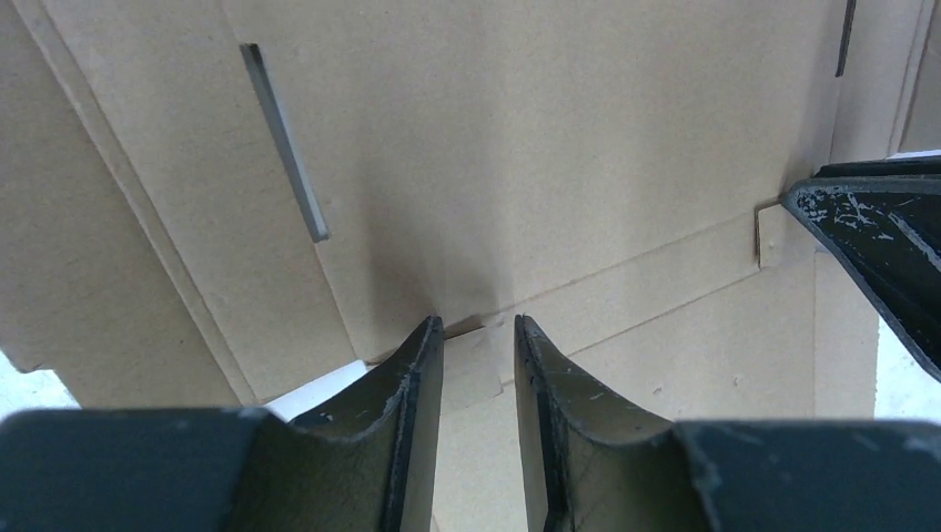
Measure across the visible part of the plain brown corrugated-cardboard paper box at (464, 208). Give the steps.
Physical size ≈ 22.4 cm
Endpoints: (20, 208), (761, 208)
Size in the image = 761 - 20 = 741 px
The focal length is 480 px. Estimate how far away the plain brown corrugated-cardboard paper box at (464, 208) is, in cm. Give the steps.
Depth = focal length · physical size / size in the image = 480 · 22.4 / 741 = 14.5 cm
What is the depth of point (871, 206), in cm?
15.8
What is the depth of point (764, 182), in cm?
17.9
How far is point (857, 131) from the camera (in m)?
0.188
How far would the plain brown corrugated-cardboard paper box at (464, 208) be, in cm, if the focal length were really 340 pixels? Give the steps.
Depth = focal length · physical size / size in the image = 340 · 22.4 / 741 = 10.3 cm
